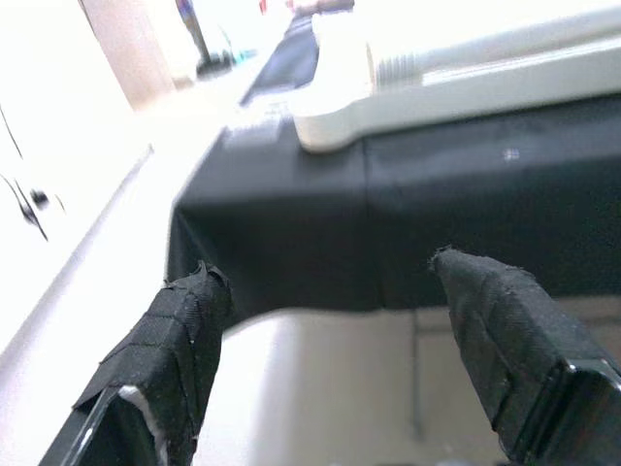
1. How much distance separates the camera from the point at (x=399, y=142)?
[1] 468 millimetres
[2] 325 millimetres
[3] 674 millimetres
2
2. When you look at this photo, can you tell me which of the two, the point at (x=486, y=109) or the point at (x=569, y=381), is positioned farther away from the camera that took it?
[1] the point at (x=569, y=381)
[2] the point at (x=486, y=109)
2
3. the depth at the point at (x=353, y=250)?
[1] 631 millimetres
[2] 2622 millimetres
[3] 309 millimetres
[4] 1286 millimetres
3
